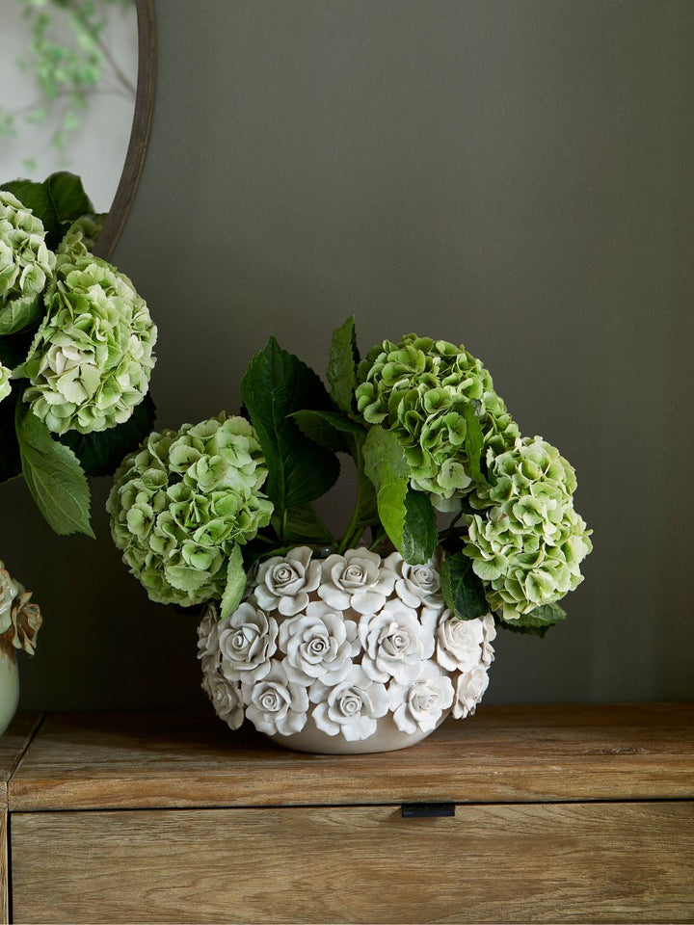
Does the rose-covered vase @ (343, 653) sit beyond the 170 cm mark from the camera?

No.

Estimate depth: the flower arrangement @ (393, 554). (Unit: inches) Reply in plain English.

The flower arrangement @ (393, 554) lies at roughly 45.2 in from the camera.

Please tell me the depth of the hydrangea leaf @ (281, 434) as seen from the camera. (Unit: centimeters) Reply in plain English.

Along the camera's viewing axis, the hydrangea leaf @ (281, 434) is 115.6 cm out.

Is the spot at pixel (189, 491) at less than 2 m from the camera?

Yes.

